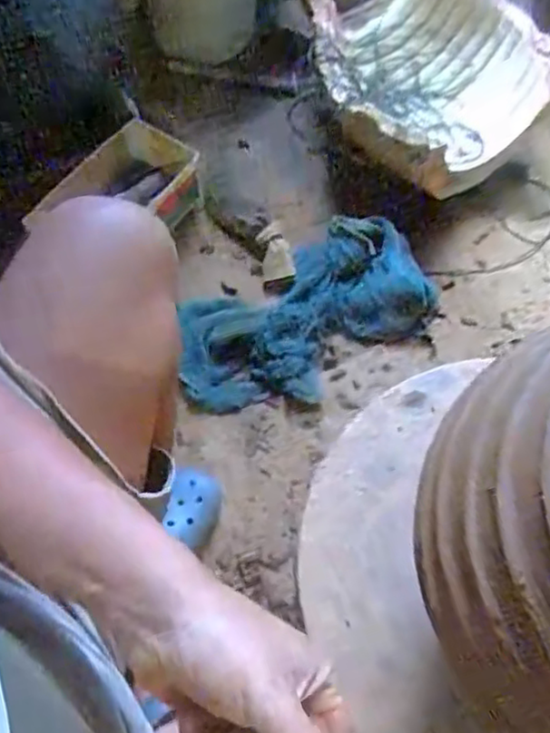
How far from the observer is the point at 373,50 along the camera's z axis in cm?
107.5

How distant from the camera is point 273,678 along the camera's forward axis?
28.6 cm

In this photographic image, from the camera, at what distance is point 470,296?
38.76 inches

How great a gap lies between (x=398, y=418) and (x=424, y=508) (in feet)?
0.703

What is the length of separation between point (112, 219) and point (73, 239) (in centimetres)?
3.6

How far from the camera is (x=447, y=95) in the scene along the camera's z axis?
1.072 meters

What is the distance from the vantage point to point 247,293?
93.7cm

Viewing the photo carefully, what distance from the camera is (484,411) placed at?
37.5cm

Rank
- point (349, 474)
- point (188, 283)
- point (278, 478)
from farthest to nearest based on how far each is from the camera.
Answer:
1. point (188, 283)
2. point (278, 478)
3. point (349, 474)

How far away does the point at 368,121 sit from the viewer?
0.914 meters

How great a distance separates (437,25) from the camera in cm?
104.5

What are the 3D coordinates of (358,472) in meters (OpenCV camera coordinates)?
(0.073, 0.094, 0.572)

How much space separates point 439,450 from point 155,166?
2.423 ft

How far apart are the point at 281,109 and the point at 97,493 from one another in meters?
0.847

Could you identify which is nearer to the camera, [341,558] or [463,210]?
[341,558]

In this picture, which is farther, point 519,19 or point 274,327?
point 519,19

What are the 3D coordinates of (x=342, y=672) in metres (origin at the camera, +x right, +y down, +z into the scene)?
(0.055, 0.247, 0.508)

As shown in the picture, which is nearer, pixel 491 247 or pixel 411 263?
pixel 411 263

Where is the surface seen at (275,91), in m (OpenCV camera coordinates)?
(0.000, -0.423, 1.055)

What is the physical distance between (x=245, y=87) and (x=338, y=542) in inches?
31.17

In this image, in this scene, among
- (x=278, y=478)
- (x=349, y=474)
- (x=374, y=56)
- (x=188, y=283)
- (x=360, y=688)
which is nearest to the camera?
(x=360, y=688)

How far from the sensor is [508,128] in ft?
3.226

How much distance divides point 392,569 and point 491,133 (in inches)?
28.70
